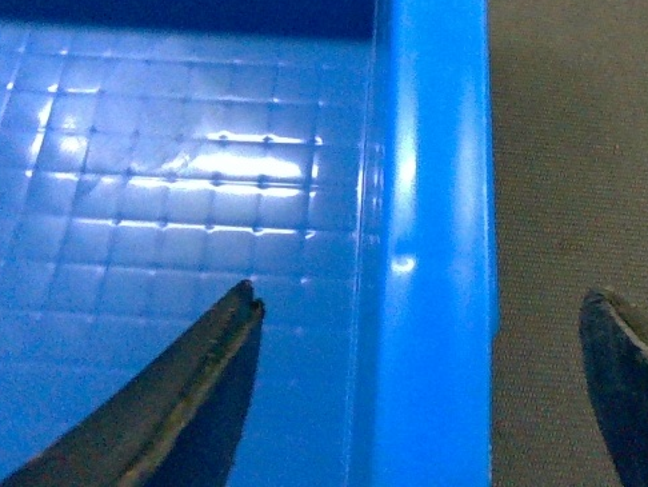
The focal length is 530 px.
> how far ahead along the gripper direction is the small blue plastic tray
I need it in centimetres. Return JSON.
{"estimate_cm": 17.8}
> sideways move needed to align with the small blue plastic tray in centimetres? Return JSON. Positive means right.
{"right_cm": -9.1}
